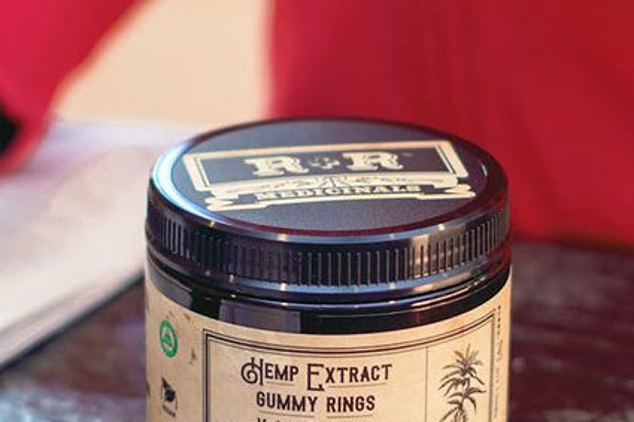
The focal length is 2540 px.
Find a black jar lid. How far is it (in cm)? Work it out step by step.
Location: (328, 211)
Opposite edges: (149, 208), (507, 213)
Apparent size = sqrt((507 - 149)**2 + (213 - 208)**2) = 358 px
Real size ~ 7.4 cm
Depth = focal length * real size / apparent size = 2540 * 7.4 / 358 = 52.5 cm
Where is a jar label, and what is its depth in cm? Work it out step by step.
Location: (325, 418)
Opposite edges: (149, 418), (504, 421)
Apparent size = sqrt((504 - 149)**2 + (421 - 418)**2) = 355 px
Real size ~ 7.3 cm
Depth = focal length * real size / apparent size = 2540 * 7.3 / 355 = 52.2 cm
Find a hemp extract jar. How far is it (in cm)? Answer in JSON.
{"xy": [327, 333], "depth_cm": 51.2}
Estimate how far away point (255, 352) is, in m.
0.52
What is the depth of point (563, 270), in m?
0.70
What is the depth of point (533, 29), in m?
0.76
